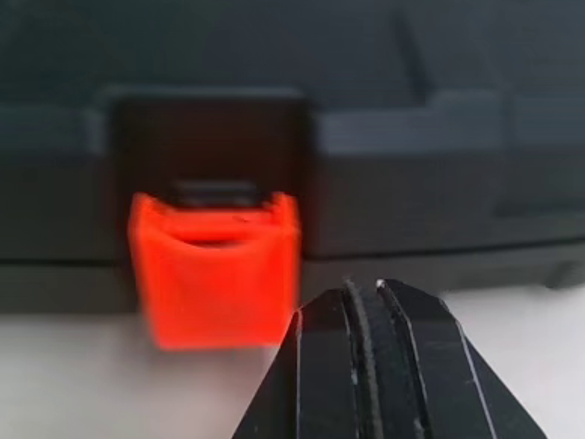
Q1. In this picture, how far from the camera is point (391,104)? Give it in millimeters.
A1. 108

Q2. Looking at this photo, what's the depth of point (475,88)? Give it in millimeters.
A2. 114

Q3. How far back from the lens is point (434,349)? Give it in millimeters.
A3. 67

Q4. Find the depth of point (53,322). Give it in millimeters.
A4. 143

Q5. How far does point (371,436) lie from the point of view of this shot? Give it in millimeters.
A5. 59

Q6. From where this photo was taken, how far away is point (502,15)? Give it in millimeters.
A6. 134

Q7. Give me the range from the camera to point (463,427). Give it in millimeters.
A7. 58

